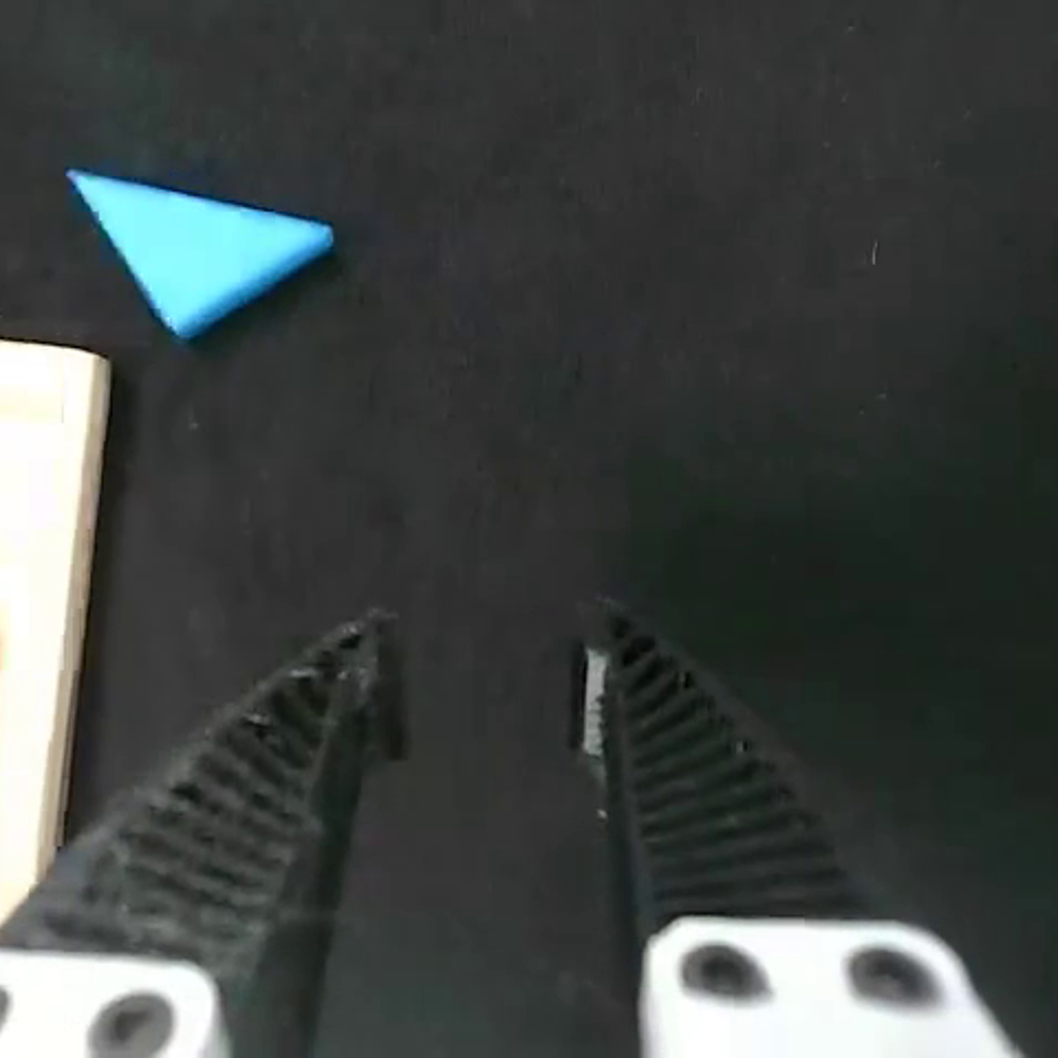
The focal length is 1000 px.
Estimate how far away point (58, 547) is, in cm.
18.2
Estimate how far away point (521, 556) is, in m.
0.191
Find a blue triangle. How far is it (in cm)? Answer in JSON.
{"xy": [201, 241], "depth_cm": 18.3}
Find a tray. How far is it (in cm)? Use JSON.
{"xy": [71, 618], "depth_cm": 18.3}
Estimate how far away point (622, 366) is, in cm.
19.5
